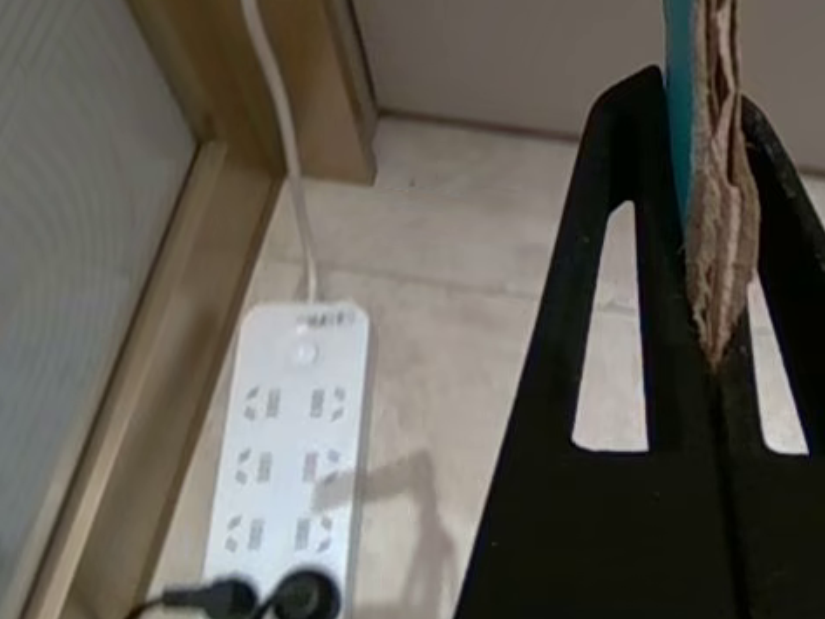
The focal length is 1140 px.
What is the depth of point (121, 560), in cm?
67.5
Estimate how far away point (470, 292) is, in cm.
80.8
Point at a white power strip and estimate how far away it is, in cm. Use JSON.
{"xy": [292, 452], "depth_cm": 71.7}
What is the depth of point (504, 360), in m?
0.789
